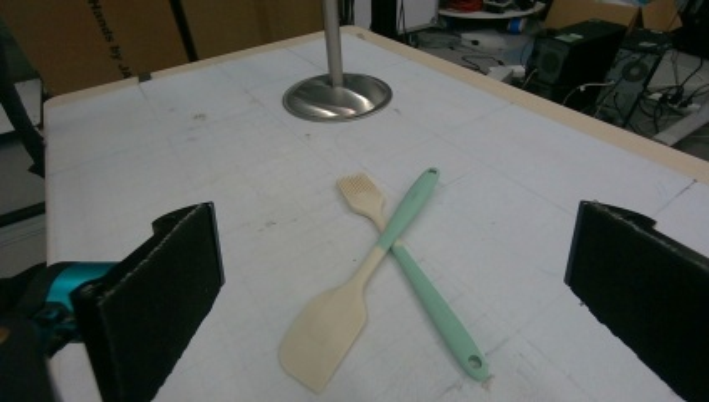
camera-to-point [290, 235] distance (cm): 30.0
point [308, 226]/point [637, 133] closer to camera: point [308, 226]
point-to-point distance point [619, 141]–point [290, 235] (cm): 36.5
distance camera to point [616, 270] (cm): 7.2
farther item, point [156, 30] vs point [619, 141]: point [156, 30]
